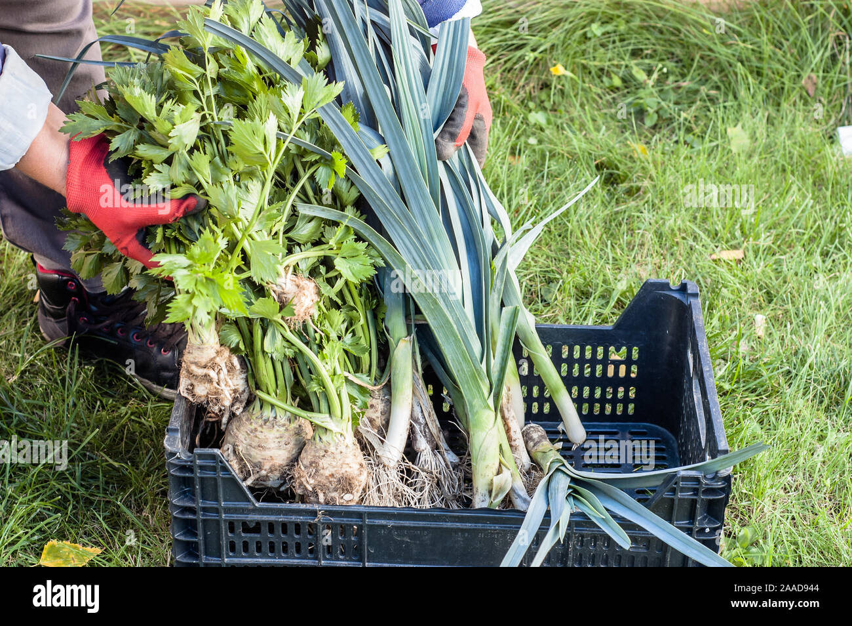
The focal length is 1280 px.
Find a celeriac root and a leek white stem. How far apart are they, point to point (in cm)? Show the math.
Celeriac root: at (264, 446), depth: about 133.2 cm
Leek white stem: at (398, 403), depth: about 137.3 cm
Offset in the image plane: about 14.4 cm
Depth offset = 137.3 - 133.2 = 4.1 cm
Distance = sqrt(offset in the image plane^2 + depth offset^2) = sqrt(14.4^2 + 4.1^2) = 15.0 cm
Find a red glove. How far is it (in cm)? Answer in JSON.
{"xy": [111, 203], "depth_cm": 130.0}
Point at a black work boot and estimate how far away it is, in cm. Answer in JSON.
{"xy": [111, 330], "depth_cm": 173.0}
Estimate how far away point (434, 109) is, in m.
1.361
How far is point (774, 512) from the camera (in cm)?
149.8
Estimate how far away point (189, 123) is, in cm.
121.0
